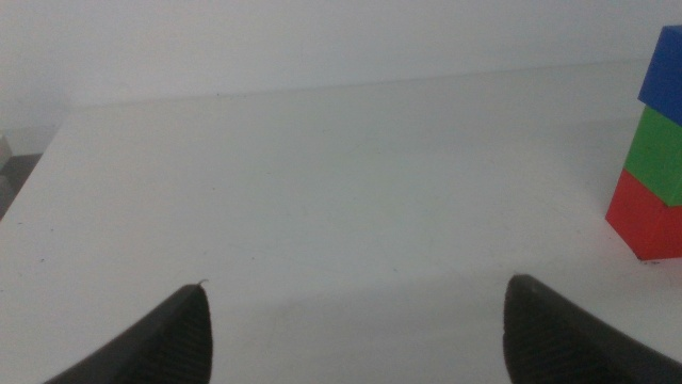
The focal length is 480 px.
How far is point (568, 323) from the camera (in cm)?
9.0
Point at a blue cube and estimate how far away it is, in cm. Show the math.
Location: (662, 86)
Edge pixels: (660, 34), (660, 112)
Size in pixels = 112 - 34 = 78 px
Actual size ≈ 4.8 cm
Distance = focal length × actual size / size in pixels = 480 × 4.8 / 78 = 29.5 cm
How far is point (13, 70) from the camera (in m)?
0.535
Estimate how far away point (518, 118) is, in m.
0.526
